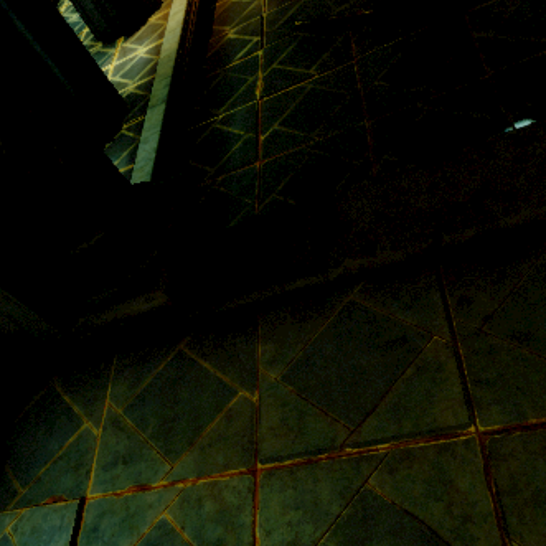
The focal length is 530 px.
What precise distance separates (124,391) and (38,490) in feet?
2.63

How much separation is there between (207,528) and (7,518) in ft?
4.61

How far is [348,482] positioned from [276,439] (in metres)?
0.45

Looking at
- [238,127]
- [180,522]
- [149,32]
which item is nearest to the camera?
[180,522]

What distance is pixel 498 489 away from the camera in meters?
2.11

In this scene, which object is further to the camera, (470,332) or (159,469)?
(159,469)

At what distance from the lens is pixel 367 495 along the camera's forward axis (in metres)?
2.29

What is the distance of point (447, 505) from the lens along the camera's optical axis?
6.96ft

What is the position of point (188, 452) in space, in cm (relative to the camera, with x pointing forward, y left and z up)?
(284, 47, -102)

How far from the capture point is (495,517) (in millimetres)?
2023

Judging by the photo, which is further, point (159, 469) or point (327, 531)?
point (159, 469)

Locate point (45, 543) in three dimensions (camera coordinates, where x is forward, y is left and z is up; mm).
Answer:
(2812, 1290, -1544)

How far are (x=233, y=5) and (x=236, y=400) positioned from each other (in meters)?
7.45

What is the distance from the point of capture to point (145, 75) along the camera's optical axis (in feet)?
25.3

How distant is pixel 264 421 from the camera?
2.72 metres

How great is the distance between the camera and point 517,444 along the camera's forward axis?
219 cm

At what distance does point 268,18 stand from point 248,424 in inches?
259

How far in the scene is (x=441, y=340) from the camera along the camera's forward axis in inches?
102

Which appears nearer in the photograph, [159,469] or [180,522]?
[180,522]

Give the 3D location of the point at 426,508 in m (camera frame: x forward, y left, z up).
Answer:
(2.15, -0.66, -1.03)

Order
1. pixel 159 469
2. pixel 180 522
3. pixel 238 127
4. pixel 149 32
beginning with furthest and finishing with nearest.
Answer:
pixel 149 32
pixel 238 127
pixel 159 469
pixel 180 522

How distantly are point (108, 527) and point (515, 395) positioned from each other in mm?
2219

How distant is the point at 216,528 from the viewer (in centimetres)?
248
